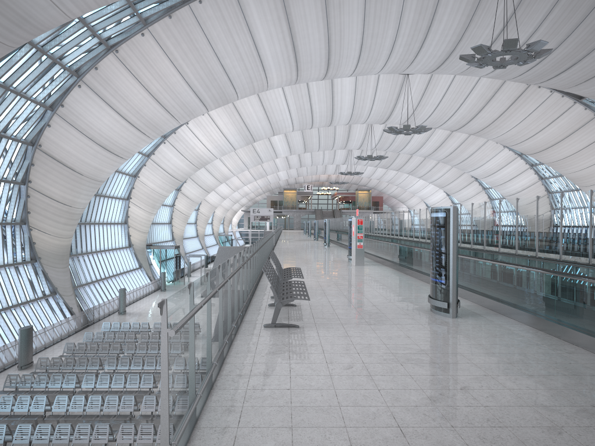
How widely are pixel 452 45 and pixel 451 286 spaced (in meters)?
25.6

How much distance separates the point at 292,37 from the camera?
1115 inches

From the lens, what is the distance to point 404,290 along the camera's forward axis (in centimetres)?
1231

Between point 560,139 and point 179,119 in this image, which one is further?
point 560,139

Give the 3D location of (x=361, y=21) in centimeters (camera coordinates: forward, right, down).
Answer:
(2789, 344, -1093)

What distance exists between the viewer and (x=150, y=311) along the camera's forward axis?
124ft

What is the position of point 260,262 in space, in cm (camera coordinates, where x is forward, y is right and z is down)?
(1594, -114, 123)

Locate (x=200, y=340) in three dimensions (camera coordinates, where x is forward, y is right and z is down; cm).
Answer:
(491, -92, 112)

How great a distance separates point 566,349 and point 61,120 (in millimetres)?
27365

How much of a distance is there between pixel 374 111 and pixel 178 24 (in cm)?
2664

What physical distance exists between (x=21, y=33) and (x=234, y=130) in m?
31.3

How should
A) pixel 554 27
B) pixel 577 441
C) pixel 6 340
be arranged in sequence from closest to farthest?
pixel 577 441
pixel 6 340
pixel 554 27

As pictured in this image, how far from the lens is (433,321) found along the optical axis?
27.4ft

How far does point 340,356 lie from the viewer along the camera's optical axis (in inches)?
240

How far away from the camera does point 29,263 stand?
29767 mm

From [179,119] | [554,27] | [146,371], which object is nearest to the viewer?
[146,371]

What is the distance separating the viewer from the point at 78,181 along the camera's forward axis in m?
30.9

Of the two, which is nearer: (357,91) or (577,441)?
(577,441)

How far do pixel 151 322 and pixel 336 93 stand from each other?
24983mm

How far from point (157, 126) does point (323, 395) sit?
2963 centimetres

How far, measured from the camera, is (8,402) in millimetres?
16986

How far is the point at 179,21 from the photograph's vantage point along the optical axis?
25.6m
